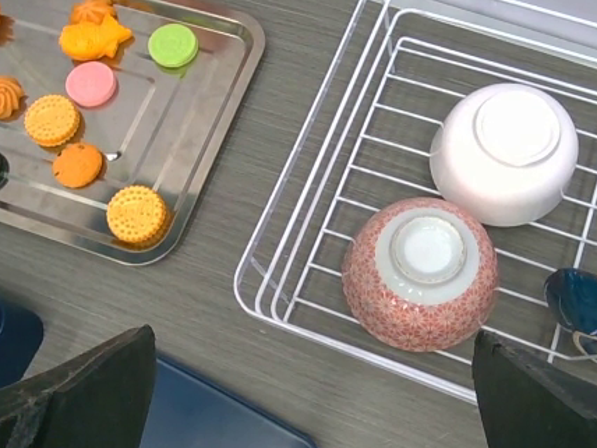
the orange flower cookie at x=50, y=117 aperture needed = 46mm
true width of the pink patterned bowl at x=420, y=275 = 107mm
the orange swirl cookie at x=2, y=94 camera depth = 483mm
